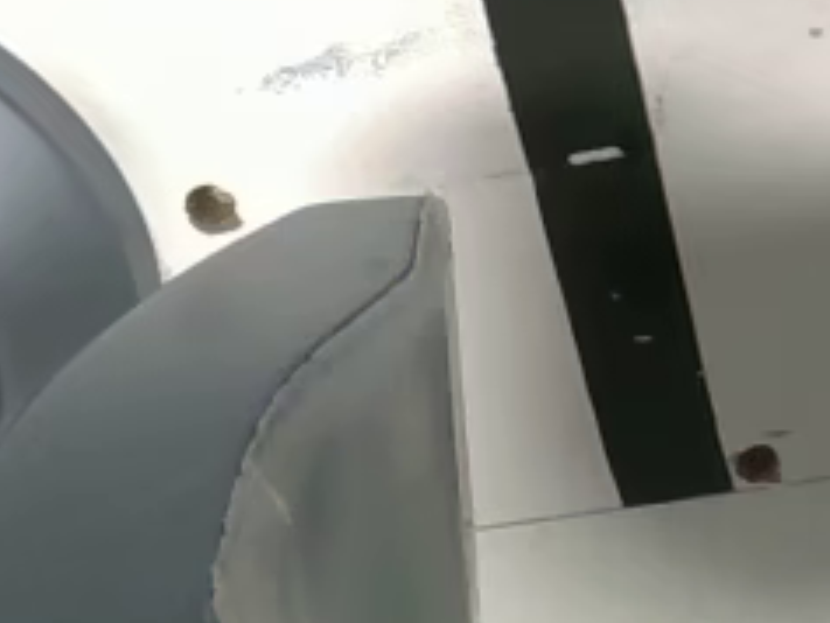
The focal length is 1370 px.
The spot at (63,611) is 14 centimeters above the table.
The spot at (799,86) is 0 centimeters above the table.
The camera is 20 centimeters above the table.
